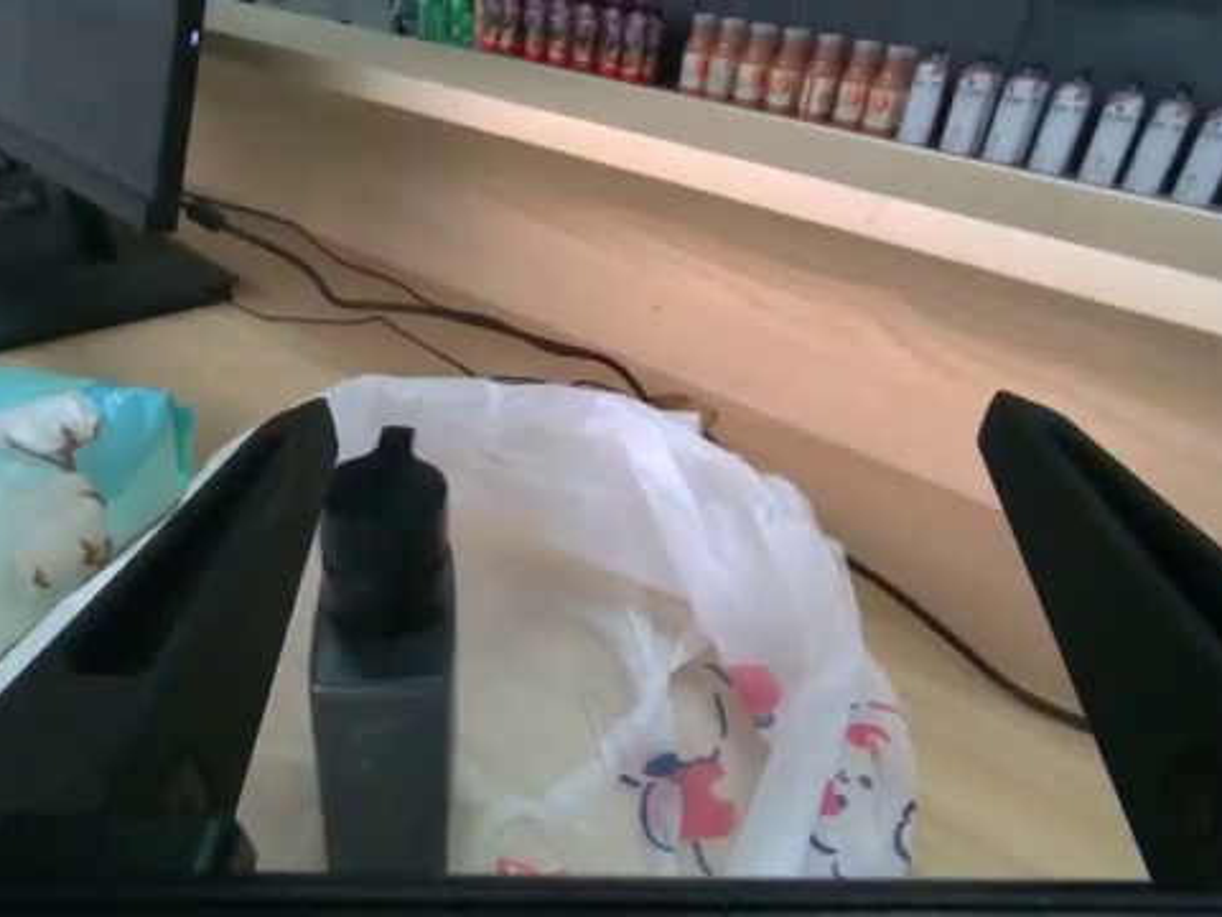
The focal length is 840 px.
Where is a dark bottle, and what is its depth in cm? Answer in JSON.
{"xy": [383, 635], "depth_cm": 16.6}
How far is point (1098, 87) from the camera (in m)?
1.613
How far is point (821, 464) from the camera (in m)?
0.490
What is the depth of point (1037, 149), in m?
1.599
